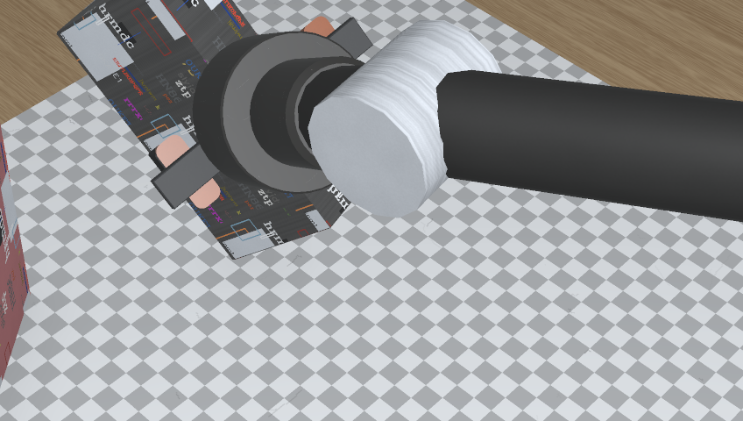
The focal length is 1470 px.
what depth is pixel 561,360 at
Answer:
It's about 0.829 meters away.
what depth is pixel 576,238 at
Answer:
It's about 0.897 meters away.
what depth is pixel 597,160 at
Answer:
It's about 0.506 meters away.
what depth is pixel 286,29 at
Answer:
It's about 1.024 meters away.
